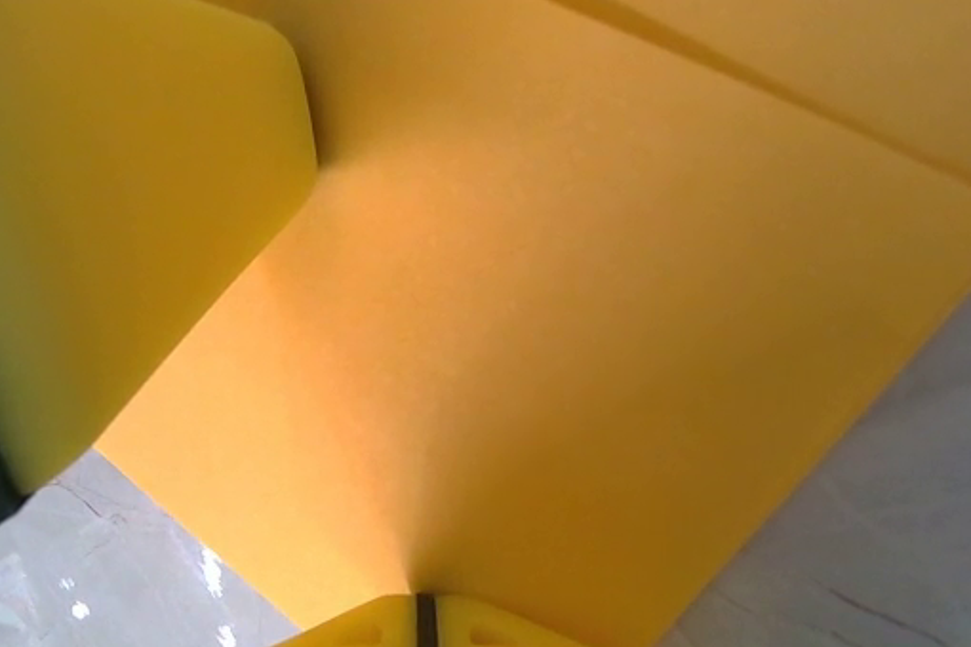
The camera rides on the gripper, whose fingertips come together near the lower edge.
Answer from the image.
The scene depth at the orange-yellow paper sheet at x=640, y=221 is 0.06 metres.
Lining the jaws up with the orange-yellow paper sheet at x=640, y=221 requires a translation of 0.02 metres right and 0.06 metres up.
